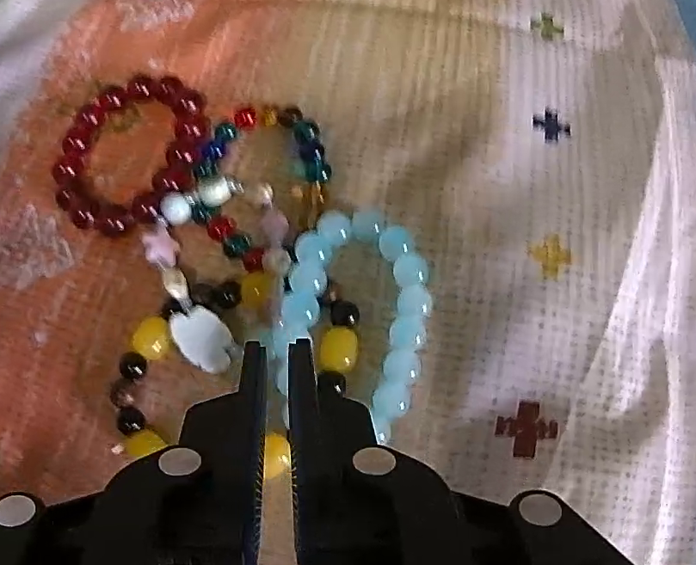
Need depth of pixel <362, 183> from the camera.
Estimated at 18.8 centimetres.

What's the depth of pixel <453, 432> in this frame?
Looks like 15.8 centimetres.

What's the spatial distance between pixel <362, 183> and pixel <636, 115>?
I'd say 12.4 centimetres.

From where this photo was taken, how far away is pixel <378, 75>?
Roughly 20.3 centimetres from the viewpoint.

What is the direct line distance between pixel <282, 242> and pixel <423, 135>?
My estimate is 6.8 centimetres.

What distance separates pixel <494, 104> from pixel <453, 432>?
Roughly 12.4 centimetres in a straight line.

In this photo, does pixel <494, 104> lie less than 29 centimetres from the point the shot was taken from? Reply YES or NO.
YES

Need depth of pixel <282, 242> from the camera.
Close to 17.8 centimetres.

